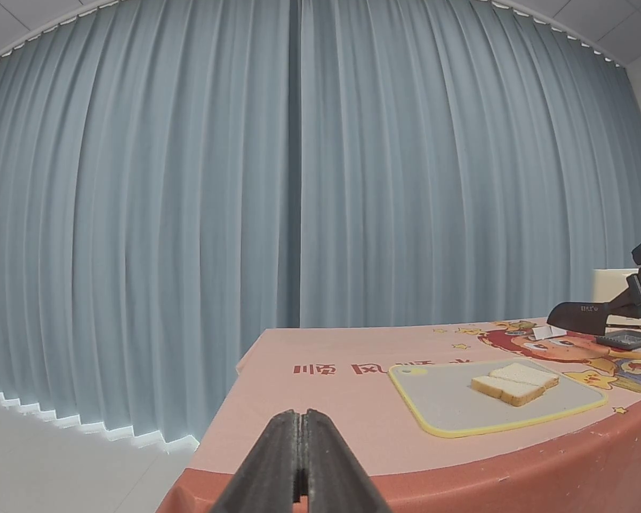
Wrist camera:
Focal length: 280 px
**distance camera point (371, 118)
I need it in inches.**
I'd estimate 48.4 in.

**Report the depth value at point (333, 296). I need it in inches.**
45.5 in from the camera.

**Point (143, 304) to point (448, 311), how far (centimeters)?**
Close to 138.7 cm.

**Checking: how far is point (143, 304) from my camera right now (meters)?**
1.087 m from the camera.

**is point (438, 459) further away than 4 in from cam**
Yes.

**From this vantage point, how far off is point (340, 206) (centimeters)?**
It's roughly 117.2 cm from the lens.

